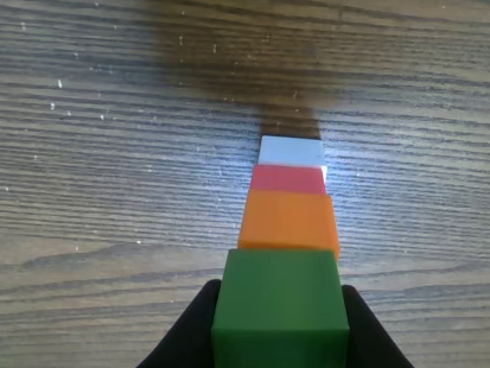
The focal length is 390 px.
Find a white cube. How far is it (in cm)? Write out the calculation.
Location: (291, 152)
Edges: (260, 148), (324, 160)
Span in pixels = √((324 - 260)² + (160 - 148)²) = 65 px
True span ≈ 2.5 cm
Depth = focal length × true span / span in pixels = 390 × 2.5 / 65 = 15.0 cm
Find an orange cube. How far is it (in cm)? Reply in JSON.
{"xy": [290, 220], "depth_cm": 10.5}
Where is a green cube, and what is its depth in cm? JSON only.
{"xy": [280, 323], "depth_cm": 7.3}
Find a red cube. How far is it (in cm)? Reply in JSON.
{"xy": [287, 181], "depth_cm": 12.6}
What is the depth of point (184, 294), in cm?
20.8
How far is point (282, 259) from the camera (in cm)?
8.9
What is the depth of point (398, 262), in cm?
19.6
